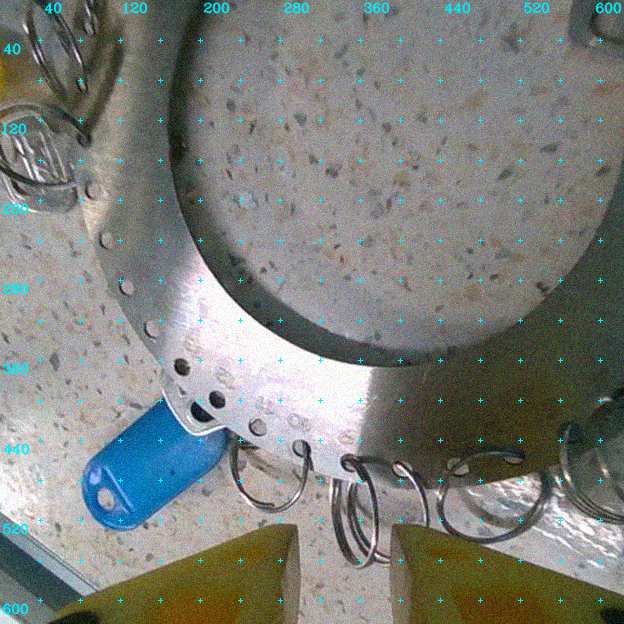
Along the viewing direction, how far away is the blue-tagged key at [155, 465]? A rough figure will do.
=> 14 centimetres
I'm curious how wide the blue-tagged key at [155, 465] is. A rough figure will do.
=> 2 centimetres
